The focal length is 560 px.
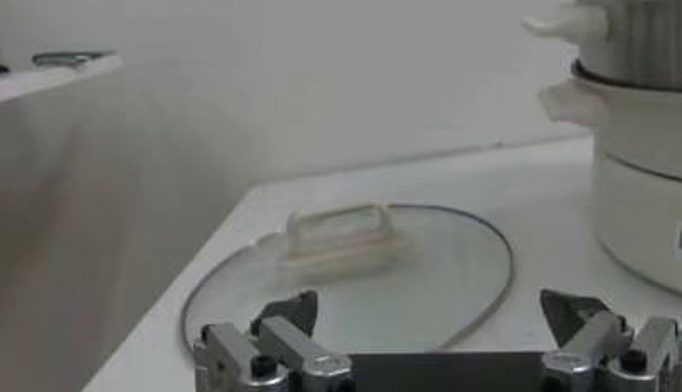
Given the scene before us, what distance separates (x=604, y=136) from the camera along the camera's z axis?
38.3cm

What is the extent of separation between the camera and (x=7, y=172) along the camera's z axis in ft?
2.898

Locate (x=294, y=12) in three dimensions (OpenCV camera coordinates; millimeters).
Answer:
(-60, -240, 731)

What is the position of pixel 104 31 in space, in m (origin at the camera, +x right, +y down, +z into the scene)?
(-0.319, -0.224, 0.782)

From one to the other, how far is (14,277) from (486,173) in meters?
0.763

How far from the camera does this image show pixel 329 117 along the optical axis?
773 mm

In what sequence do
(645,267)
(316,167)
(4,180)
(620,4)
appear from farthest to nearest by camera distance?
(4,180) > (316,167) > (645,267) > (620,4)

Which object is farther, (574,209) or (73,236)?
(73,236)

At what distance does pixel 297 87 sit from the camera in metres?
0.766

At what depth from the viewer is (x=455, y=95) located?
73.4 cm

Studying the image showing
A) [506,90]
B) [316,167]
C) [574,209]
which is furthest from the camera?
[316,167]

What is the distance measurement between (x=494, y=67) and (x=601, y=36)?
0.372 m

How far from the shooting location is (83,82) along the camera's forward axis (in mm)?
813

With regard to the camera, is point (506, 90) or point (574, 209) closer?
point (574, 209)

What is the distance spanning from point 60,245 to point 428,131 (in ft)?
1.954

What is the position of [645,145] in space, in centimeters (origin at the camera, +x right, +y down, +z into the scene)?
(19.8, -3.3, 34.2)

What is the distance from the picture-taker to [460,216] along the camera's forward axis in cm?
56.5

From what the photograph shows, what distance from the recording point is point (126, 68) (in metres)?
0.796

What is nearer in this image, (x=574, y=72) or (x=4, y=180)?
(x=574, y=72)

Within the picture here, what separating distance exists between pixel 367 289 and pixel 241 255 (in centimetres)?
17.1

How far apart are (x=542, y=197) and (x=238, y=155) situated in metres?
0.438

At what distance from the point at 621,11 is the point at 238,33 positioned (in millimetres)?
538

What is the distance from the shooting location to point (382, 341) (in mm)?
400
